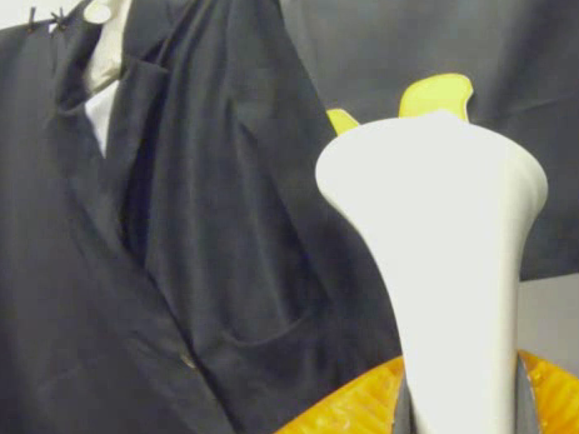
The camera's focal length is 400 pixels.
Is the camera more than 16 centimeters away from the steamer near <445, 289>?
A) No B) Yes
A)
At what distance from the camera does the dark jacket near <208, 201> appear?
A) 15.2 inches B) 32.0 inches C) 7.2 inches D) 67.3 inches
A)
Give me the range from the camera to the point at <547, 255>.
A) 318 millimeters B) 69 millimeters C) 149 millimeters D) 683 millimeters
D)
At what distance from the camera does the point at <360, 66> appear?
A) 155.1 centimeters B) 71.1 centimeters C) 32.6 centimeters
B)
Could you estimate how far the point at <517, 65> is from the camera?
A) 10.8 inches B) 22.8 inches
B)
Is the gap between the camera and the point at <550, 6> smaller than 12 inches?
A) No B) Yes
A)
